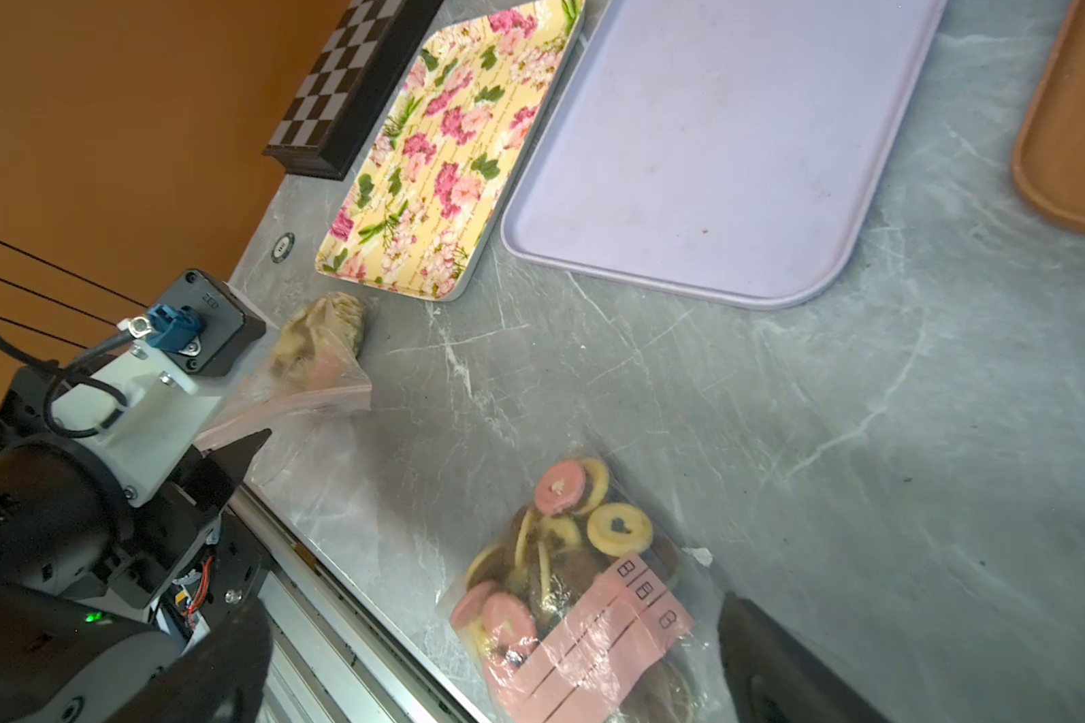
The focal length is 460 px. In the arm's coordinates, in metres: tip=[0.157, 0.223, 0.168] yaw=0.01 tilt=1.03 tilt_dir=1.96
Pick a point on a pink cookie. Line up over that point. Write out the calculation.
Pink cookie: pixel (561, 488)
Spot straight below the gripper: (656, 616)
Gap right in the image ≈ -0.042 m
Gap up in the image ≈ 0.054 m
Image right, in the arm's axes = (cos(yaw), sin(yaw)) = (cos(0.01), sin(0.01)) = (1.000, 0.010)
Image up, in the arm's axes = (-sin(yaw), cos(yaw)) = (-0.010, 1.000)
Move = gap right × image right + gap up × image up = -0.042 × (1.000, 0.010) + 0.054 × (-0.010, 1.000) = (-0.043, 0.054) m
Target = tip + move = (0.157, 0.223) + (-0.043, 0.054) = (0.114, 0.277) m
Distance to move = √((-0.043)² + 0.054²) = 0.069 m
Lined up to begin with (within 0.02 m)? 0.069 ≥ 0.02, so no
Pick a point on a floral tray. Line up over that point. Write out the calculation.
Floral tray: pixel (403, 242)
Spot straight below the gripper: (656, 616)
Gap right in the image ≈ -0.197 m
Gap up in the image ≈ 0.287 m
Image right, in the arm's axes = (cos(yaw), sin(yaw)) = (cos(0.01), sin(0.01)) = (1.000, 0.010)
Image up, in the arm's axes = (-sin(yaw), cos(yaw)) = (-0.010, 1.000)
Move = gap right × image right + gap up × image up = -0.197 × (1.000, 0.010) + 0.287 × (-0.010, 1.000) = (-0.200, 0.285) m
Target = tip + move = (0.157, 0.223) + (-0.200, 0.285) = (-0.043, 0.508) m
Distance to move = √((-0.200)² + 0.285²) = 0.348 m
Lined up to begin with (within 0.02 m)? 0.348 ≥ 0.02, so no
